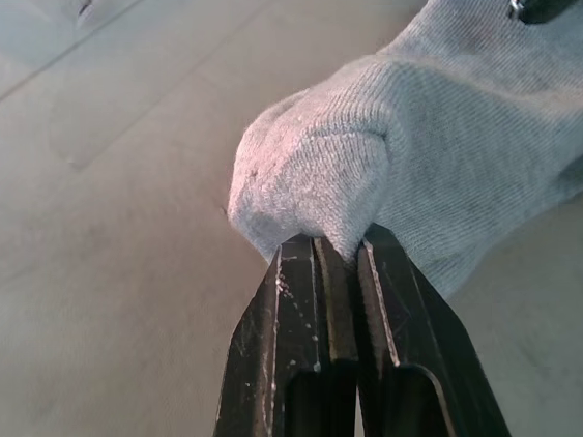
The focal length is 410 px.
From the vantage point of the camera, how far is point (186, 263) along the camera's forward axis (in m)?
0.118

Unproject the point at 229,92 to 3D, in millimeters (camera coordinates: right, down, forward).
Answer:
(-23, -46, 148)

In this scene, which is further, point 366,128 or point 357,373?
point 366,128

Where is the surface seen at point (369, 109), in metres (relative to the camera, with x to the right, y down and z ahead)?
(0.018, -0.025, 0.093)

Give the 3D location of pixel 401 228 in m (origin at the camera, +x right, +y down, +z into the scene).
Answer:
(0.028, 0.003, 0.105)

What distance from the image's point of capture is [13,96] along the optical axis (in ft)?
0.468

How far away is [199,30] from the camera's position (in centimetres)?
16.2

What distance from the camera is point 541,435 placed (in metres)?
0.103

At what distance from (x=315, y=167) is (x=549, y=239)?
83 millimetres

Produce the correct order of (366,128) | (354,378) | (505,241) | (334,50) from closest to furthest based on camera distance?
1. (354,378)
2. (366,128)
3. (505,241)
4. (334,50)

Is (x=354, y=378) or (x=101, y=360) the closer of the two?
(x=354, y=378)

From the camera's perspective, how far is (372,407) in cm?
6.2

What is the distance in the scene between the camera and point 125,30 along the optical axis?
0.160 meters

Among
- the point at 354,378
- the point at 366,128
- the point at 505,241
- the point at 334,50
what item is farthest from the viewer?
the point at 334,50

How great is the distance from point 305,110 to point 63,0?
13.0cm

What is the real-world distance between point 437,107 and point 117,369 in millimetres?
111

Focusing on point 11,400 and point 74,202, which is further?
point 74,202

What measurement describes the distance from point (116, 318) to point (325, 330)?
2.82 inches

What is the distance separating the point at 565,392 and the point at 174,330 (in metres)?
0.107

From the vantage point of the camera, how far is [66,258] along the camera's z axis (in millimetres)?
118

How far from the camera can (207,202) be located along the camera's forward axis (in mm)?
127

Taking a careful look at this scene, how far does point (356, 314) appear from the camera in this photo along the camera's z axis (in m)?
0.068

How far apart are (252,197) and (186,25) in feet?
0.319
